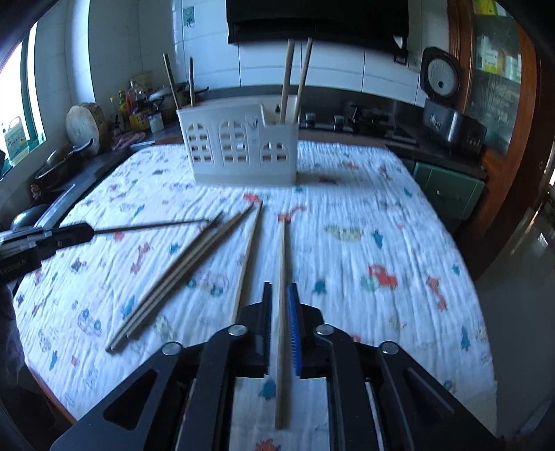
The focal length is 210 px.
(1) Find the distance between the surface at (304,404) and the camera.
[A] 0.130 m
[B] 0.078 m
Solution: [A] 0.130 m
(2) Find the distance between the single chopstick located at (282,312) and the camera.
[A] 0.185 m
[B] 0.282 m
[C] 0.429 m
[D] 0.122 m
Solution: [A] 0.185 m
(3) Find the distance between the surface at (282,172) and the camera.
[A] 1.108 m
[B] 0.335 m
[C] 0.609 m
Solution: [B] 0.335 m
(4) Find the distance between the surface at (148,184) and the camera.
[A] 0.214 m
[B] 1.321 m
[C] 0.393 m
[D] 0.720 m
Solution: [C] 0.393 m
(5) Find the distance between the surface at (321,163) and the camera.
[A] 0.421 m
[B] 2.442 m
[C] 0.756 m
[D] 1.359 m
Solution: [A] 0.421 m
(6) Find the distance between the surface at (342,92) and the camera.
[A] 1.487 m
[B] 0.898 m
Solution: [B] 0.898 m
